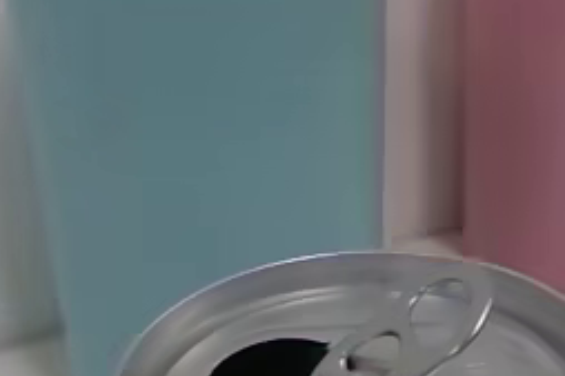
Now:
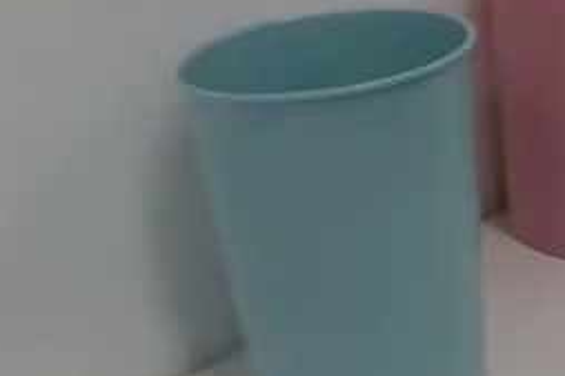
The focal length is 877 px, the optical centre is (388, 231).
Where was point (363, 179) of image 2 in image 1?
[195, 59]
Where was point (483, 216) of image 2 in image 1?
[430, 232]
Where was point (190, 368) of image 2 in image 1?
[8, 340]
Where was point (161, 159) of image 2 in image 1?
[6, 58]
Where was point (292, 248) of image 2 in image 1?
[96, 151]
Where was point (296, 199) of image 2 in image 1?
[102, 76]
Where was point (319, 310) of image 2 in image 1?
[127, 248]
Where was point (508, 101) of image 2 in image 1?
[472, 82]
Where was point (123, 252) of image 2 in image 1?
out of view
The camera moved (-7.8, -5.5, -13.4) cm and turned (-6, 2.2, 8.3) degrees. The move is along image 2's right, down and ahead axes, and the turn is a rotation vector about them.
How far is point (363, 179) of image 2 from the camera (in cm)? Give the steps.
In image 1: (195, 59)
Lens distortion: small
With the camera's turn undone = (195, 59) rotated by (6, -2.2, -8.3) degrees = (124, -7)
Parallax in x = 124 - 363 = -239 px
Pixels from centre = 124 - 388 = -264 px
Depth = (focal length * move right - pixels from centre * move ahead) / parallax = (877 * (-7.8) - (-264) * (-13.4)) / (-239) = (-6840.6 - 3537.6) / (-239) = -10378.2 / (-239) = 43.4 cm
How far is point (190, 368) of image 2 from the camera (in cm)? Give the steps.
In image 1: (8, 340)
Lens distortion: small
With the camera's turn undone = (8, 340) rotated by (6, -2.2, -8.3) degrees = (-15, 305)
Parallax in x = -15 - 190 = -205 px
Pixels from centre = -15 - 388 = -403 px
Depth = (focal length * move right - pixels from centre * move ahead) / parallax = (877 * (-7.8) - (-403) * (-13.4)) / (-205) = (-6840.6 - 5400.2) / (-205) = -12240.8 / (-205) = 59.7 cm
